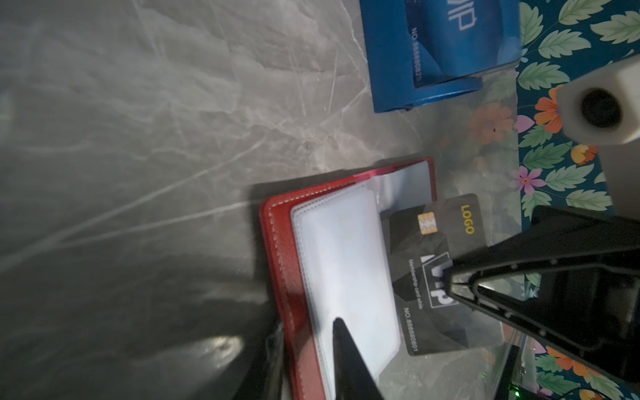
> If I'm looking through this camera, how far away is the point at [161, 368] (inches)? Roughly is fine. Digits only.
3
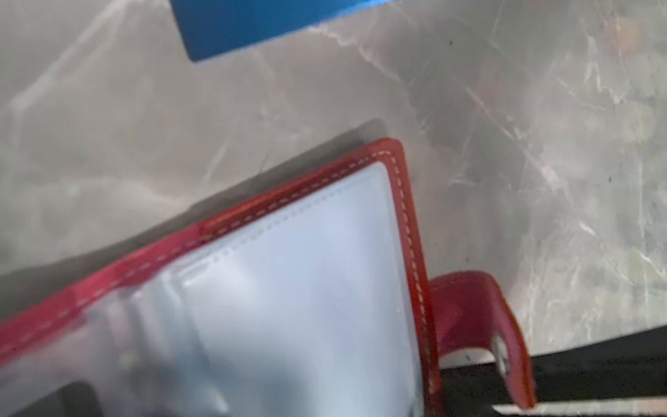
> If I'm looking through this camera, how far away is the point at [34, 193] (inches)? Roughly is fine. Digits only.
3
